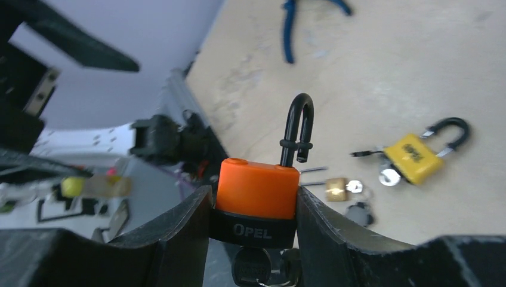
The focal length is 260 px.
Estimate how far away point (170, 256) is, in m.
0.067
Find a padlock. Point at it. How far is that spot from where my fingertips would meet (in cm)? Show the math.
Where the fingertips would meet: at (254, 193), depth ~ 14.8 cm
Padlock: at (412, 161), depth ~ 26.4 cm
Ahead = object depth - fingertip depth = 26.4 - 14.8 = 11.6 cm
Right of the fingertips ~ 16.0 cm
Down from the fingertips ~ -1.2 cm
Distance = sqrt(ahead**2 + right**2 + down**2) = sqrt(11.6**2 + 16.0**2 + (-1.2)**2) = 19.8 cm
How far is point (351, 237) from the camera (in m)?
0.073
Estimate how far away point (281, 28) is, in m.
0.459
